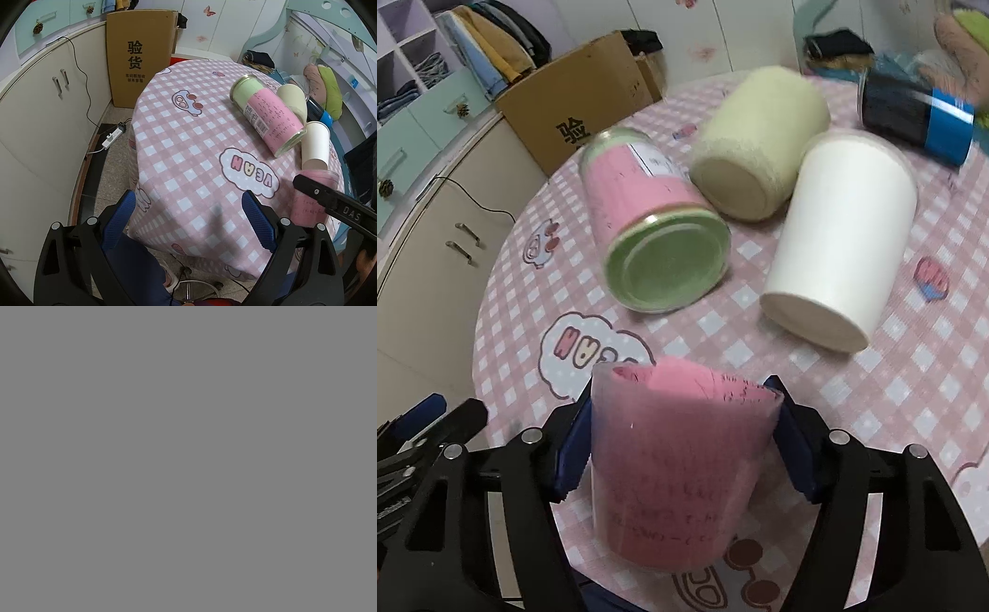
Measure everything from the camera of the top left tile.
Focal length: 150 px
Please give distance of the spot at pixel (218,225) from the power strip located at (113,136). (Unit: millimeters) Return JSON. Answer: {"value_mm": 1000}
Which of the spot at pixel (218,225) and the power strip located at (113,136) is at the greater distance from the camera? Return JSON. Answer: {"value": "power strip located at (113,136)"}
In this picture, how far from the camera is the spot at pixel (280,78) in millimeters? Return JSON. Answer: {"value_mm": 1322}
